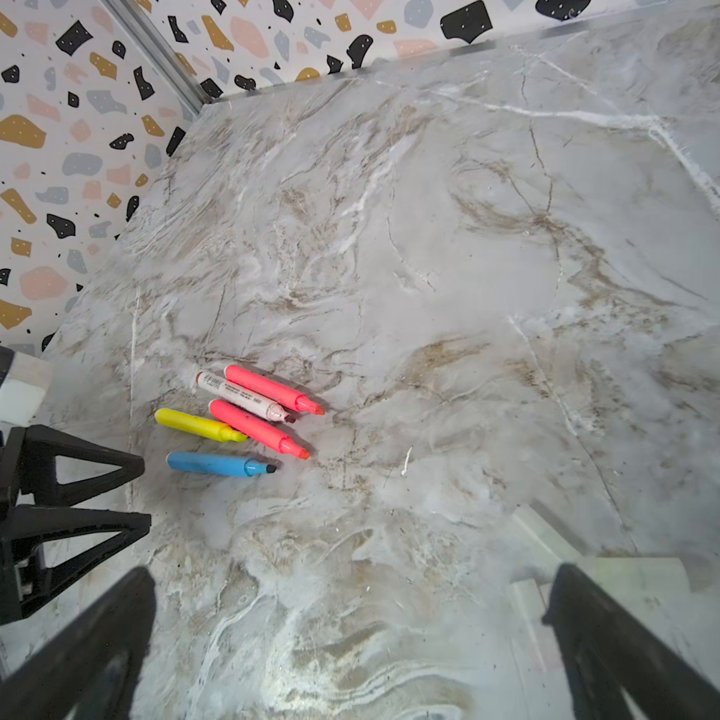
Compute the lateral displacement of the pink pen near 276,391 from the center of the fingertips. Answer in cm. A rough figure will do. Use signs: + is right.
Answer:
-6
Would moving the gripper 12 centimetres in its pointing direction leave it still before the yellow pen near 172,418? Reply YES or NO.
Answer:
YES
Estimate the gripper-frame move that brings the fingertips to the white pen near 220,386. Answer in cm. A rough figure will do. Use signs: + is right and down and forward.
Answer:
(-12, 10, 26)
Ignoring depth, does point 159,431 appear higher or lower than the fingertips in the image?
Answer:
higher
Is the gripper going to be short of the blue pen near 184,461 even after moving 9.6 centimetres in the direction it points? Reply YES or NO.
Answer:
YES
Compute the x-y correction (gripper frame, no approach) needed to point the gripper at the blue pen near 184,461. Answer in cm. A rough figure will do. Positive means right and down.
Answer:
(-14, 15)
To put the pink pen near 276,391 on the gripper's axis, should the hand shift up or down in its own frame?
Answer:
down
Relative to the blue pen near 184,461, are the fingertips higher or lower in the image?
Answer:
lower
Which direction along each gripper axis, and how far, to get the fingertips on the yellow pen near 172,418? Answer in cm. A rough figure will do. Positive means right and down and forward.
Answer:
(-17, 14, 26)
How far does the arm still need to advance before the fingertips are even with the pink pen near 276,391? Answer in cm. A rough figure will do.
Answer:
23
